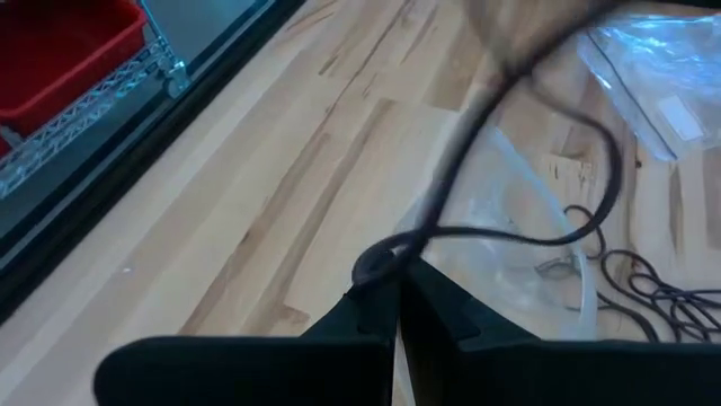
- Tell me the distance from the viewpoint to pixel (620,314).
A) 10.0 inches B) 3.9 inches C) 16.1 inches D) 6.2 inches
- A) 10.0 inches
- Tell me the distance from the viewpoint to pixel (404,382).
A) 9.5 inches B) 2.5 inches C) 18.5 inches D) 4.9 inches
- A) 9.5 inches
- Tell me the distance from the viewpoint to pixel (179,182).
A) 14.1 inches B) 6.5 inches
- A) 14.1 inches
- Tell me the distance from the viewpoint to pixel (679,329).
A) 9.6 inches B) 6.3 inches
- A) 9.6 inches
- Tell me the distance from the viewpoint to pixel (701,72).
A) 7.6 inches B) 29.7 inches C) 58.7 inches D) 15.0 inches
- D) 15.0 inches
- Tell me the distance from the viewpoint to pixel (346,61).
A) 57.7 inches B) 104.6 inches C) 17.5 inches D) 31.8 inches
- C) 17.5 inches
